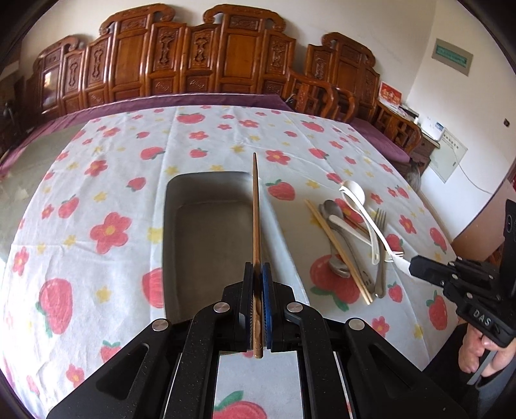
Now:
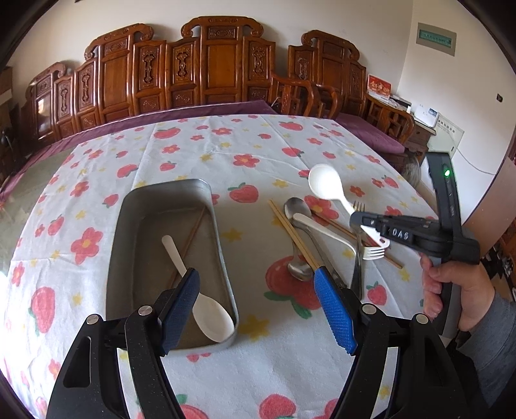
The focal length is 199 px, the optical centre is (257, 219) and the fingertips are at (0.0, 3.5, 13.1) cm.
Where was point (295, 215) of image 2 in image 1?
[331, 216]
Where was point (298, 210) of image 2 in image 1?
[333, 213]
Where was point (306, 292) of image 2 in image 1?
[344, 288]
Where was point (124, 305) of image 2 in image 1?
[171, 302]
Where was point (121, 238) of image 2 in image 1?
[166, 229]
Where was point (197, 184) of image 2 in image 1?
[245, 177]
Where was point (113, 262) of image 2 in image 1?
[164, 256]
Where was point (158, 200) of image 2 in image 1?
[201, 190]
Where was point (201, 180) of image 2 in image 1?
[248, 174]
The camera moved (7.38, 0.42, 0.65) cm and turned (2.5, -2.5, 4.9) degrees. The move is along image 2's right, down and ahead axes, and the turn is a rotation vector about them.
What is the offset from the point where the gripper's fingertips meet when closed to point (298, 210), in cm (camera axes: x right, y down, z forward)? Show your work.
Same point in image 1: (333, 213)
Lens distortion: too large to triangulate
Depth by eye ≈ 29.2 cm
Right of the camera = (x - centre x) * depth / focal length = (298 - 257) * 29.2 / 199 = 6.0 cm
Down from the camera = (y - centre y) * depth / focal length = (210 - 219) * 29.2 / 199 = -1.3 cm
Offset = (right, down, depth) - fingertips = (6.0, -1.3, 29.2) - (0.0, 3.5, 13.1) = (6.0, -4.8, 16.1) cm
If I closed now, would that point be between the fingertips? no
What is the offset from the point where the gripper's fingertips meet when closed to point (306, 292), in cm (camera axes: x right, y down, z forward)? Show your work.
Same point in image 1: (344, 288)
Lens distortion: too large to triangulate
Depth by eye ≈ 21.8 cm
Right of the camera ≈ 5.8 cm
Down from the camera ≈ 8.6 cm
Offset = (right, down, depth) - fingertips = (5.8, 8.6, 21.8) - (0.0, 3.5, 13.1) = (5.8, 5.1, 8.7) cm
If I closed now, would that point be between the fingertips? no
